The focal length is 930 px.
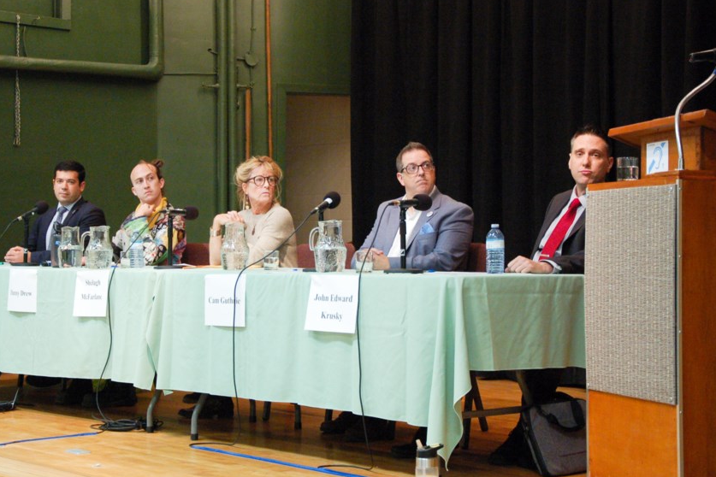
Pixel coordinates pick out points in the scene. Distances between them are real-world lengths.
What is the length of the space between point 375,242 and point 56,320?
134cm

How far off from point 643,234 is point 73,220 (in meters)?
3.11

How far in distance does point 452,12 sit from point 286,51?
4.46 ft

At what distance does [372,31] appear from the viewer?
648cm

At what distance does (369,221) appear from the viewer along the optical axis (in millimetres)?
6386

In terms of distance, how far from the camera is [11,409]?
4.12m

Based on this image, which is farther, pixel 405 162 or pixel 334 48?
pixel 334 48

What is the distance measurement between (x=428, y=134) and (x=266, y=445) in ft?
10.4

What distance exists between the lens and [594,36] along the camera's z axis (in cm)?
512

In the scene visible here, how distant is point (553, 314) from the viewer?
278 centimetres

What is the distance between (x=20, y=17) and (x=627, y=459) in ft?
16.2

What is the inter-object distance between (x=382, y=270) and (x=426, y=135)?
3114 millimetres

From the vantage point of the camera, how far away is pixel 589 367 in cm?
265

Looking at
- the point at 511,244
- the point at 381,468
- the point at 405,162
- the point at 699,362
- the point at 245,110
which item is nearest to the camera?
the point at 699,362

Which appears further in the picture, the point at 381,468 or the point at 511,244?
the point at 511,244

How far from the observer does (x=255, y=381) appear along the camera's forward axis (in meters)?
3.08

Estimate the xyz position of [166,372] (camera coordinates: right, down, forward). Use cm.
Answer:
(-68, 48, 332)

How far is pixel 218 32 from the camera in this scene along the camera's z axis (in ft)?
21.6

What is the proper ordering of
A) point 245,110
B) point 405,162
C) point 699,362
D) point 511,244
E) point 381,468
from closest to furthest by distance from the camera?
point 699,362 → point 381,468 → point 405,162 → point 511,244 → point 245,110

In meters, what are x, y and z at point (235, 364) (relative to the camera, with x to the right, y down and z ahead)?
(-0.41, 0.43, 3.14)

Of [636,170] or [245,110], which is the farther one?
[245,110]

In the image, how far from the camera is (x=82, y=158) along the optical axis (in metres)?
6.31

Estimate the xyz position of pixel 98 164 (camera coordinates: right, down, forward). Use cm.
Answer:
(-178, -51, 638)
